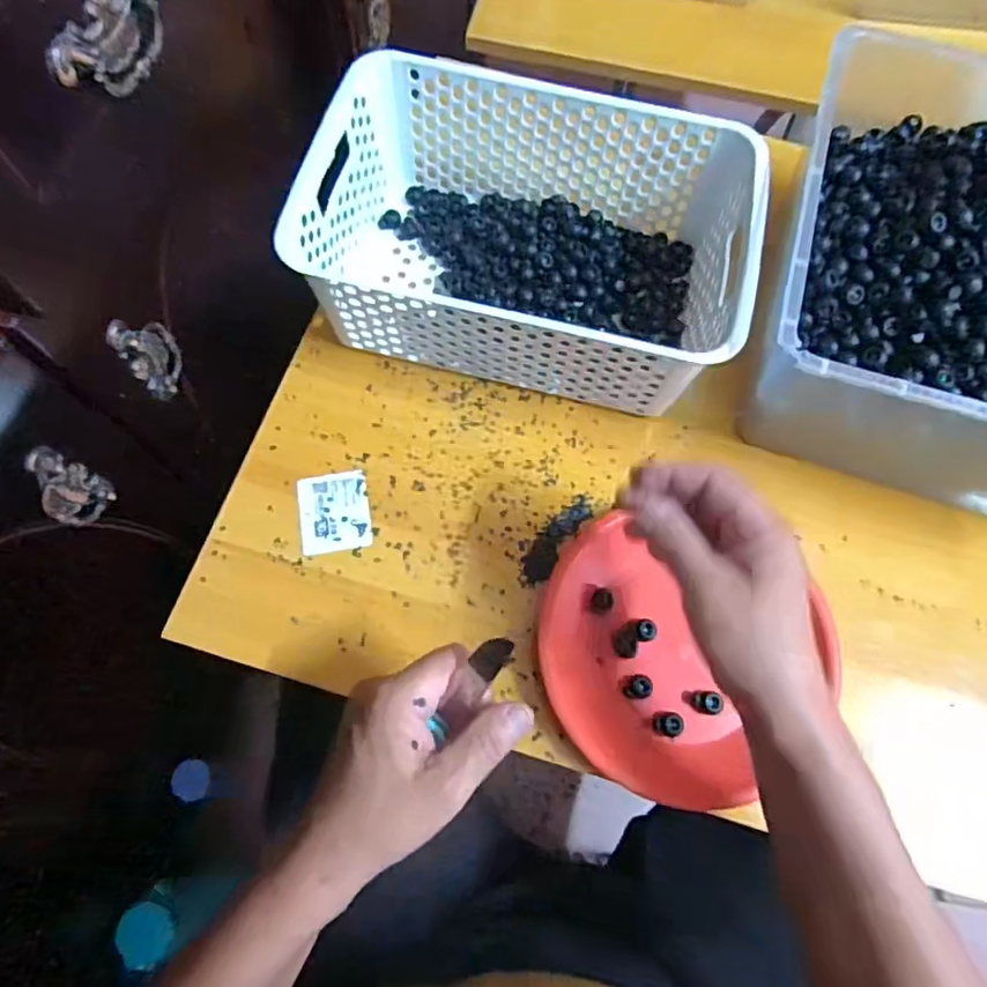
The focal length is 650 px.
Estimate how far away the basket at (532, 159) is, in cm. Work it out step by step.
Edges: (289, 190), (757, 293)
Actual span ≈ 36.5 cm
Apparent span = sqrt((757 - 289)^2 + (293 - 190)^2) = 479 px
Depth = focal length * actual span / apparent span = 650 * 36.5 / 479 = 49.5 cm
